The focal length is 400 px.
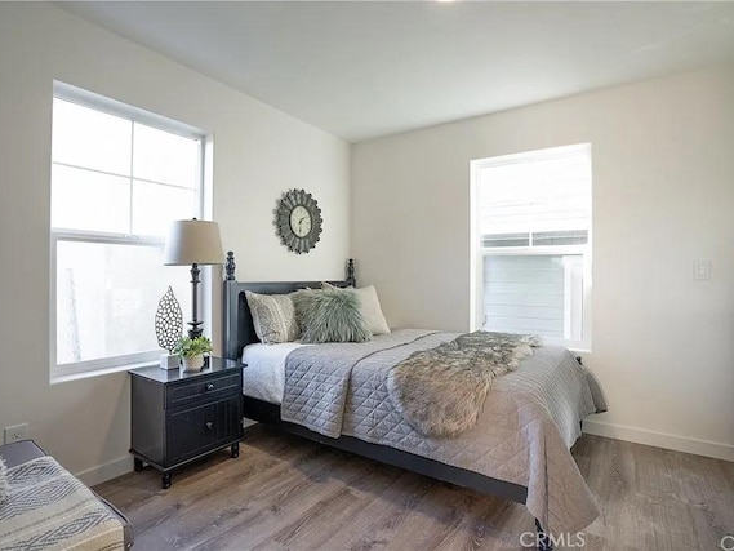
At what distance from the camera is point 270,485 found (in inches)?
88.4

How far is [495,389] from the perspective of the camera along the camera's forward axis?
1857 millimetres

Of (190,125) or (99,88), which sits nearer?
(99,88)

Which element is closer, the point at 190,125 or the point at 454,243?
the point at 190,125

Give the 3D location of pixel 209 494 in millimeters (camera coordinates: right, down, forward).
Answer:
(-828, 1156, 2138)

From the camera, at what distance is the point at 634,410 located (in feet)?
9.23

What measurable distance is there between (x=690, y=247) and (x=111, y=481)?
383cm

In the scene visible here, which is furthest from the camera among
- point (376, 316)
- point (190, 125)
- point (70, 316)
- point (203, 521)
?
point (376, 316)

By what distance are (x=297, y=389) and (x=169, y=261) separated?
1.08m

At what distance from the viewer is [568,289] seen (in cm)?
319

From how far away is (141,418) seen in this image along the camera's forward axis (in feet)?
7.67

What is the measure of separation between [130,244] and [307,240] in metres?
1.46

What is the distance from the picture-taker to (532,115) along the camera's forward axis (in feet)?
10.4

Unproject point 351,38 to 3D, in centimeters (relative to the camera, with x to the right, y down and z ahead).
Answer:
(-9, -135, 230)

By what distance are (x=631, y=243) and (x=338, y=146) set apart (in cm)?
269

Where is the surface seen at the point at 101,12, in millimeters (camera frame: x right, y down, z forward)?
(-1384, -1373, 2123)

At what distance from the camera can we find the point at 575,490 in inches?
63.2

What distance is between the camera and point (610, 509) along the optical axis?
6.55 feet

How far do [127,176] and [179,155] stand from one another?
0.42 metres

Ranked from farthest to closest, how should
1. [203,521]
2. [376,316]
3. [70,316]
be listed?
[376,316], [70,316], [203,521]

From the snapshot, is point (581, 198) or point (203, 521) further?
point (581, 198)

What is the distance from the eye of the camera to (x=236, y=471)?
94.5 inches

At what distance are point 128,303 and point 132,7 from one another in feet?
5.40
